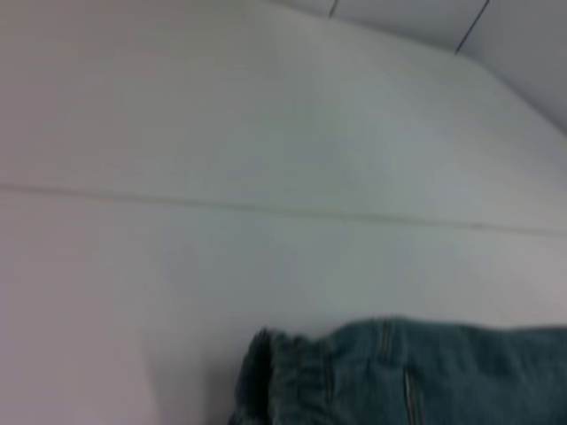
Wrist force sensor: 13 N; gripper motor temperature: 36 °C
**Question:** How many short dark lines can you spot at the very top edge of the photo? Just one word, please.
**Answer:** Two

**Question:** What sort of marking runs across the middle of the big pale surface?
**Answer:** A thin, nearly straight line runs across it from one side to the other.

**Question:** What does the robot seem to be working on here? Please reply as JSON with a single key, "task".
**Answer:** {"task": "handling a piece of fabric on a white surface"}

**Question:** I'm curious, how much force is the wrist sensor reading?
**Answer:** The wrist force sensor is reading 13 N.

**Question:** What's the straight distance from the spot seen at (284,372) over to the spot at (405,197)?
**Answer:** 33cm

